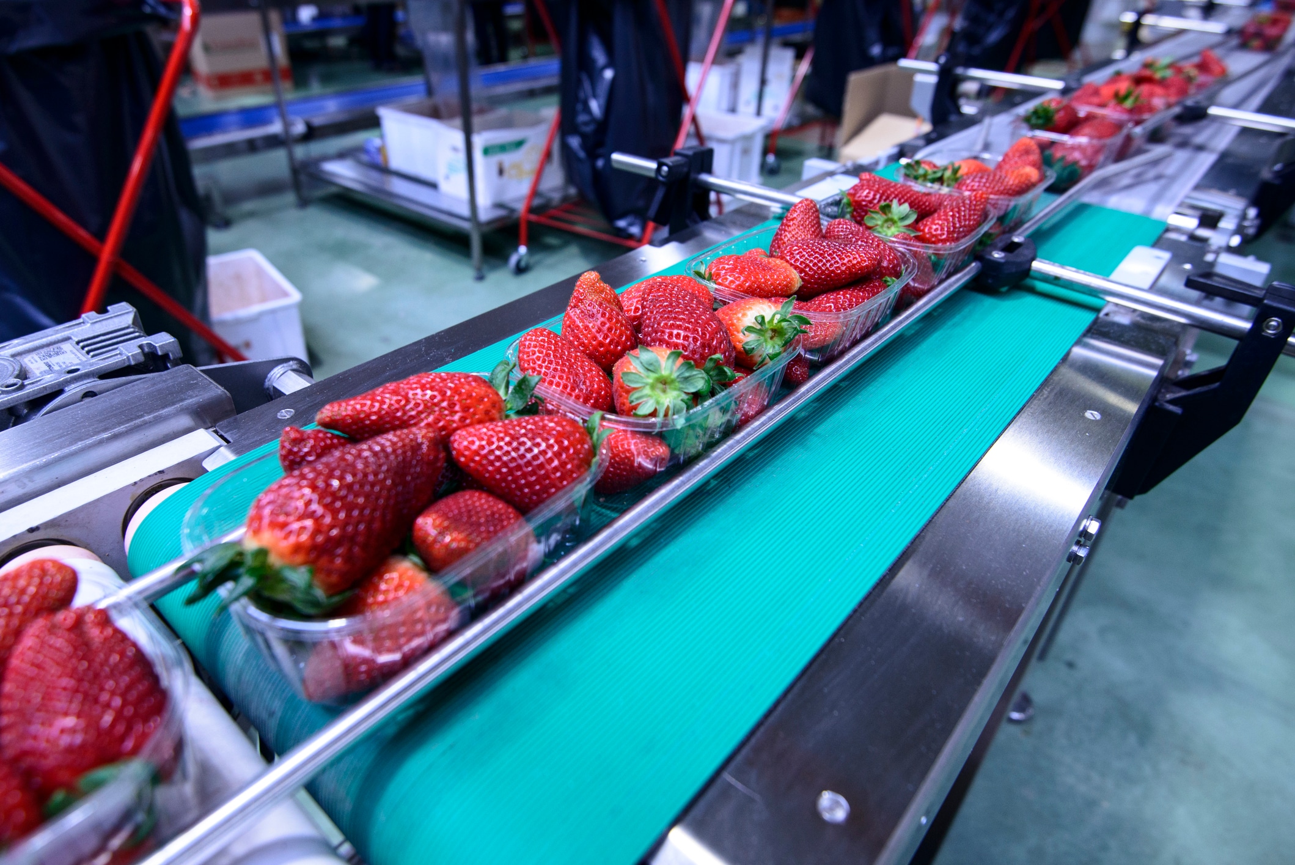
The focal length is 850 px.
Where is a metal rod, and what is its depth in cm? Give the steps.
Location: (709, 181)
Opposite edges: (612, 158), (799, 200)
Size in pixels = sqrt((799 - 612)^2 + (200 - 158)^2) = 192 px
Actual size ≈ 13.3 cm
Depth = focal length * actual size / size in pixels = 850 * 13.3 / 192 = 58.9 cm
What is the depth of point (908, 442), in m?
0.41
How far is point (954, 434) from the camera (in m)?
0.41
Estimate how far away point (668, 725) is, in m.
0.28
